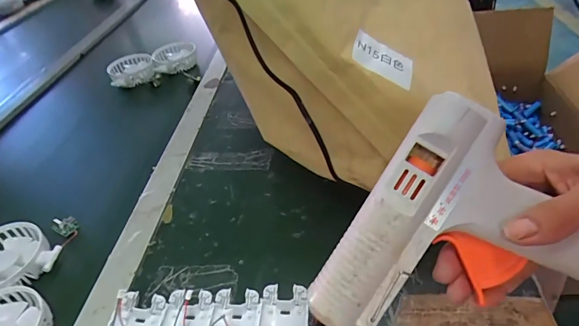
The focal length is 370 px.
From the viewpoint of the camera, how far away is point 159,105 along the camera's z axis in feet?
2.387

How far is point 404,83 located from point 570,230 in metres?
0.176

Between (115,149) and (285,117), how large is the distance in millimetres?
509

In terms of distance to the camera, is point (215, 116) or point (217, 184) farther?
point (215, 116)

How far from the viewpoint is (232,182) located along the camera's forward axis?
1.594 feet

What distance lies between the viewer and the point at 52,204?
75.4cm

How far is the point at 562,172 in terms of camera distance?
0.232m

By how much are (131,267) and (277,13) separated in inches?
11.95

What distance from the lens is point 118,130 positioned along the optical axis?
0.770m

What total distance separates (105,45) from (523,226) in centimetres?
190.3

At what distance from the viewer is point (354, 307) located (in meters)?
0.238

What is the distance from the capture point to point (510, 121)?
735mm

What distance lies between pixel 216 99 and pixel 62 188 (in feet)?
1.319

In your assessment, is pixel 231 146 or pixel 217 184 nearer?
pixel 217 184

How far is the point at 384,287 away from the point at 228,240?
0.222 meters

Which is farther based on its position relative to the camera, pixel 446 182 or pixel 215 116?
pixel 215 116

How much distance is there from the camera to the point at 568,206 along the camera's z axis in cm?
21.0

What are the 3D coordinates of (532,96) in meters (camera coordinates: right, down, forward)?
(0.491, -0.133, 0.752)

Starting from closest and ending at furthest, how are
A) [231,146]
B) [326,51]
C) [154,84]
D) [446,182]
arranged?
[446,182], [326,51], [231,146], [154,84]

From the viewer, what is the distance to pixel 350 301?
238mm

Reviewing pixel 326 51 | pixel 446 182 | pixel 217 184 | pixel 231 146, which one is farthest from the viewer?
pixel 231 146

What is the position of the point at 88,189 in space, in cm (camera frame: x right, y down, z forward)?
(-40.8, 5.4, 75.3)

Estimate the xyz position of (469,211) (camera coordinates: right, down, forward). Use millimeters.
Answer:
(113, 31, 233)
